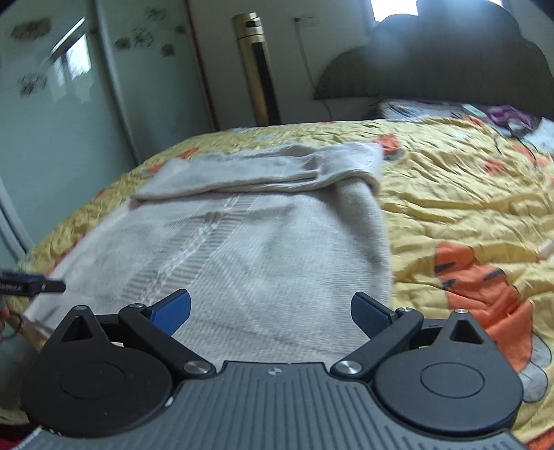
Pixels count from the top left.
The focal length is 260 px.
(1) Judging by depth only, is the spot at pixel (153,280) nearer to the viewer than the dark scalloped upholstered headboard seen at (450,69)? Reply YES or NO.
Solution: YES
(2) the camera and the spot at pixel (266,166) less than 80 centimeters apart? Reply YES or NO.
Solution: YES
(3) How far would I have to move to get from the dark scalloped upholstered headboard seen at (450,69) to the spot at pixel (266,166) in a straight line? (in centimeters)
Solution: About 153.1 centimeters, straight-line.
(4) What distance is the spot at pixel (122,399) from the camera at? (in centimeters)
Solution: Maybe 4.0 centimeters.
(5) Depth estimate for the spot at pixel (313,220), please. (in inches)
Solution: The spot at pixel (313,220) sits about 12.6 inches away.
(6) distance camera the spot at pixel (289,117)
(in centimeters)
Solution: I'd say 156.9 centimeters.
